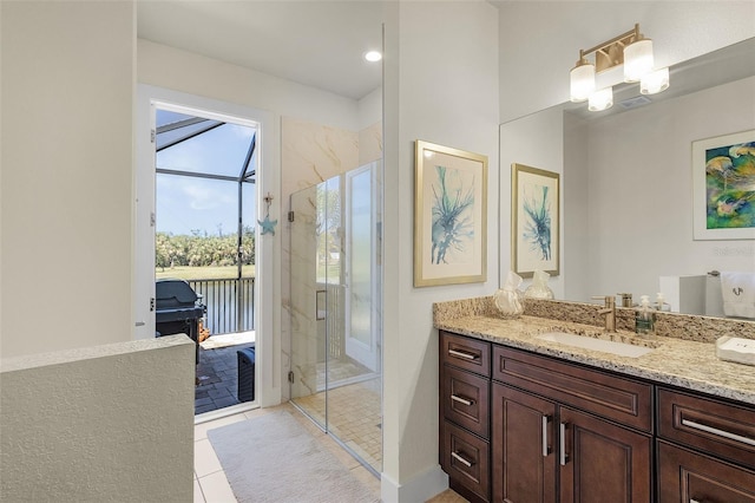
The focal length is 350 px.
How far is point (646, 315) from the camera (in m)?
1.643
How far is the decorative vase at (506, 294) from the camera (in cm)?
205.9
